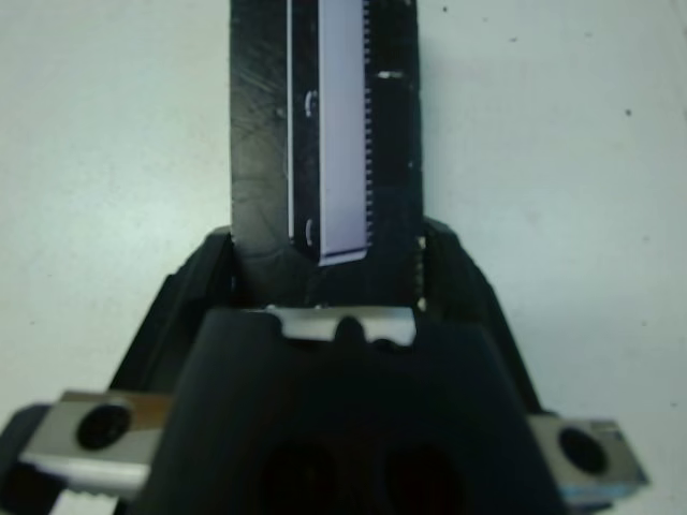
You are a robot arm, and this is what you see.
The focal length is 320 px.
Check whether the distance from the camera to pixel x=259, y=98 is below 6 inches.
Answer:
Yes.
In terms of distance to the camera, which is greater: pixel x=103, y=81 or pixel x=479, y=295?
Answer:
Pixel x=103, y=81.
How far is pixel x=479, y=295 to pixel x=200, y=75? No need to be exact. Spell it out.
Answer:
Five inches.
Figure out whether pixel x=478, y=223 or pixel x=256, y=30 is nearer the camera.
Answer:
Pixel x=256, y=30.
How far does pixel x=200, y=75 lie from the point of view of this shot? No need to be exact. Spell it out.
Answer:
Four inches.
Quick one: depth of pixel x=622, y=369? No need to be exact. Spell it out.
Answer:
Five inches.
